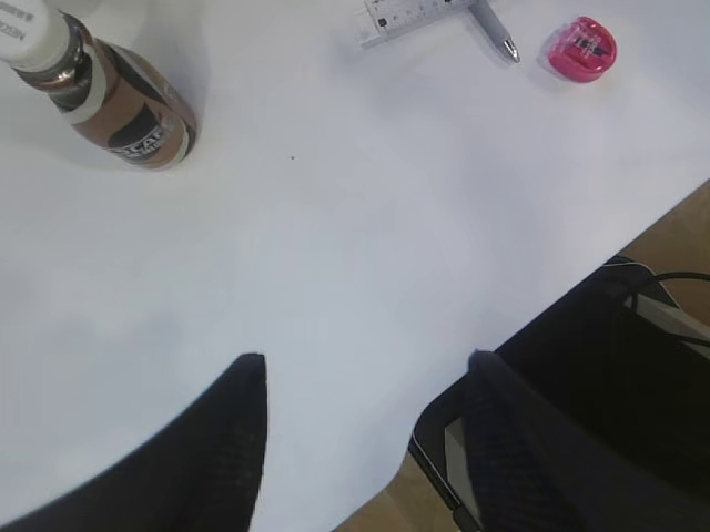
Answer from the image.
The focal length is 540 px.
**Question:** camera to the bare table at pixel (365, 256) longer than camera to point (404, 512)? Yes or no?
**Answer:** no

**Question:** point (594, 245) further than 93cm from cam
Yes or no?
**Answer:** no

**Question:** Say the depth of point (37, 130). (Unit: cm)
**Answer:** roughly 39.3cm

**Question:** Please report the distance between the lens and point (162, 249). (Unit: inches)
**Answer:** roughly 15.2in

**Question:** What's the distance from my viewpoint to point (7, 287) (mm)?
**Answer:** roughly 385mm

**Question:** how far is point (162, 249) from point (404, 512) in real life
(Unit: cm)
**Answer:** roughly 94.2cm

